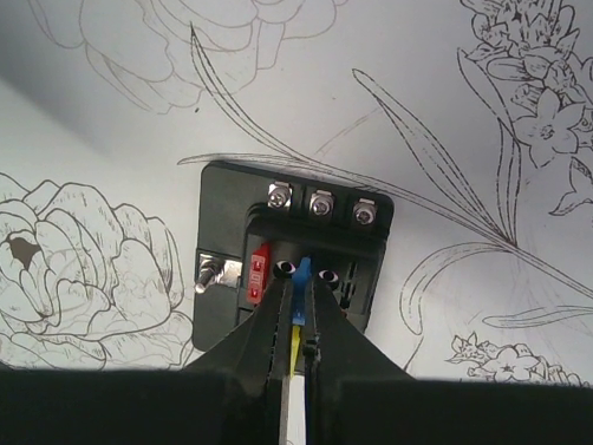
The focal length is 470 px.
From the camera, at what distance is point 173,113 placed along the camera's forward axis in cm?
16.9

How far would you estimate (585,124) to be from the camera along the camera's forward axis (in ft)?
0.470

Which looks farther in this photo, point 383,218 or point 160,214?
point 160,214

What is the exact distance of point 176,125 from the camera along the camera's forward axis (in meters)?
0.170

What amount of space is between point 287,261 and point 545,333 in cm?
10.3

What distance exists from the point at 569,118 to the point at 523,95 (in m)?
0.016

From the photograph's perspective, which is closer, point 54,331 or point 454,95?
point 454,95

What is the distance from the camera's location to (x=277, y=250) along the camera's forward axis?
160 millimetres

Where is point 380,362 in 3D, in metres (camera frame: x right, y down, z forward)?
(0.015, 0.025, 0.082)

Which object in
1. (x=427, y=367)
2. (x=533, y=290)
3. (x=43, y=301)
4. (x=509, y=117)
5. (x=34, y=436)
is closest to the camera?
(x=34, y=436)

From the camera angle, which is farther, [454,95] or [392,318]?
[392,318]

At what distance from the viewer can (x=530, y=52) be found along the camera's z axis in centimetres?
13.9

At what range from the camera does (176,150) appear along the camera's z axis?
174 mm

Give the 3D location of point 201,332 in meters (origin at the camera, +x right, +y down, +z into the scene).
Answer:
(-0.040, 0.046, 0.195)

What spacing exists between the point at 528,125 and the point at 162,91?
124mm

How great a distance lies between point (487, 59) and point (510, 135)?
2.5 centimetres

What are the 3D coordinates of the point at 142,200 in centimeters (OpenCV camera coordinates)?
(-6.1, -0.9, 18.5)

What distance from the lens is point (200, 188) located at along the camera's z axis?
178 mm

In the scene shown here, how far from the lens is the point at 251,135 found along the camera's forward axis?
166 mm

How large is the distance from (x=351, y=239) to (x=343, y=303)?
24 millimetres

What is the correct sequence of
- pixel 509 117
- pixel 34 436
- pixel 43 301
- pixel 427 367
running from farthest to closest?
pixel 43 301
pixel 427 367
pixel 509 117
pixel 34 436

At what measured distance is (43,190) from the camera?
192 mm

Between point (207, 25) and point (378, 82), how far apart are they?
5.9cm
